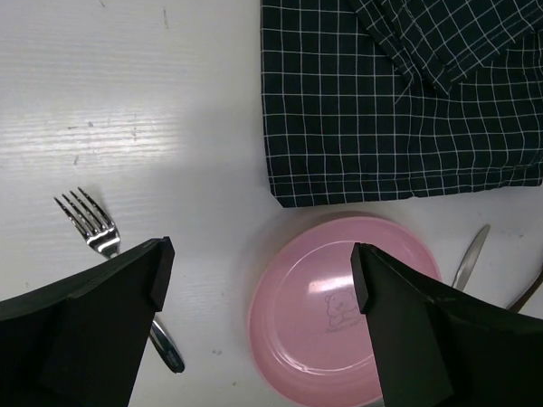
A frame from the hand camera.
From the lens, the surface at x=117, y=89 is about 28 cm away.
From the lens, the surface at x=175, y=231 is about 31 cm away.
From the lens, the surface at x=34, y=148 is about 27 cm away.
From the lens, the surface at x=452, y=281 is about 38 cm away.
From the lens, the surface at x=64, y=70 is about 27 cm away.
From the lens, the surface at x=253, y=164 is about 31 cm away.
